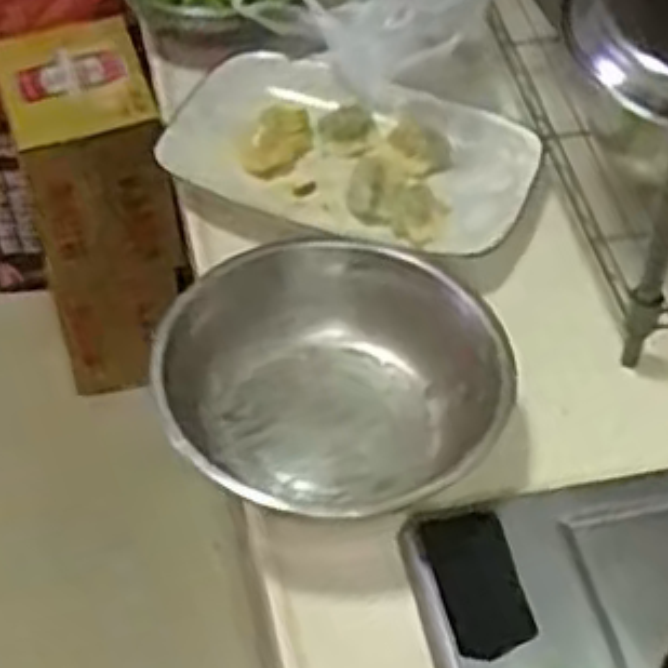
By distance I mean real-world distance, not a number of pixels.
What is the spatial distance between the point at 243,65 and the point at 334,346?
0.296 m

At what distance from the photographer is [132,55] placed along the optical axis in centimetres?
148.5

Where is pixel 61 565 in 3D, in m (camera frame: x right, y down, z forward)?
(-0.461, 0.392, 2.142)

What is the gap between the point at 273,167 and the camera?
1042mm

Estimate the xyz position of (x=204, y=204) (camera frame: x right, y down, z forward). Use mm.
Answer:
(-105, -105, 1037)

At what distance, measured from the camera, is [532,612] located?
2.486ft

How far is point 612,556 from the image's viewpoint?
790 mm

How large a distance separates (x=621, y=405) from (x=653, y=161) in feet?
0.581

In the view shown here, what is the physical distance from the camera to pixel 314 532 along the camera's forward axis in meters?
0.819

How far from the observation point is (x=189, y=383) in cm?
86.4

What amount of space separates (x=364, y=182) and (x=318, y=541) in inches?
12.48

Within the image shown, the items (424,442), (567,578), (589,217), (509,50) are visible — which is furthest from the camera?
(509,50)

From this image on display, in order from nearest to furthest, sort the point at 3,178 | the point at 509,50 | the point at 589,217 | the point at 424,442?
the point at 424,442 < the point at 589,217 < the point at 509,50 < the point at 3,178

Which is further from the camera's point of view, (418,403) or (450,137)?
(450,137)

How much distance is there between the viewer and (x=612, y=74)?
3.009 ft

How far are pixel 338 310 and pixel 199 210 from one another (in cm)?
19.5

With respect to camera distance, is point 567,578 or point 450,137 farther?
point 450,137

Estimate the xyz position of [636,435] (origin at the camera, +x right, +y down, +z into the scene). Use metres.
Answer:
(0.212, 0.071, 0.889)

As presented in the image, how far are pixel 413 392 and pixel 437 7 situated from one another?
0.325 m

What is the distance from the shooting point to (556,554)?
2.582 feet

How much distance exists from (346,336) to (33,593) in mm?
1393

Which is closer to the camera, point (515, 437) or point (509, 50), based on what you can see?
point (515, 437)

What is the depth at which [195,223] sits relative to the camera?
41.57 inches
